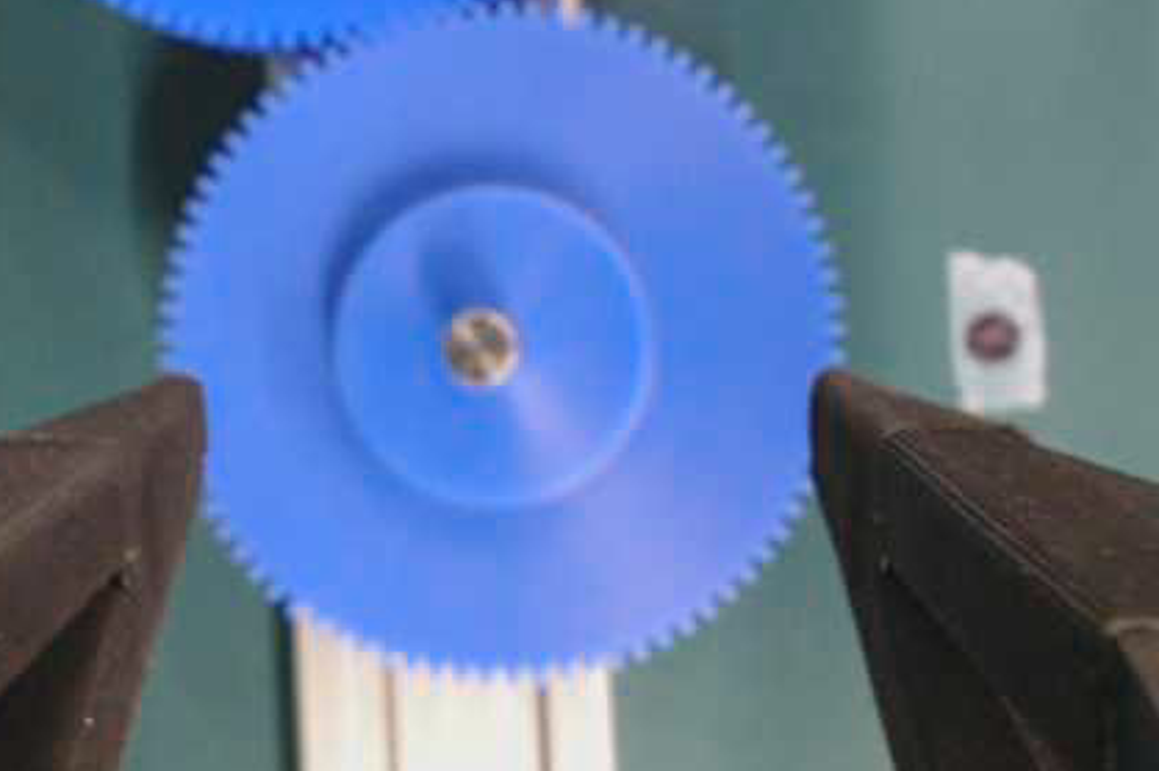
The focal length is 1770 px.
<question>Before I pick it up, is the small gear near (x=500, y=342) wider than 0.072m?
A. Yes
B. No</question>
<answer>A.</answer>
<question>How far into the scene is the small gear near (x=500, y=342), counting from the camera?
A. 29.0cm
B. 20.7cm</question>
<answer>A.</answer>
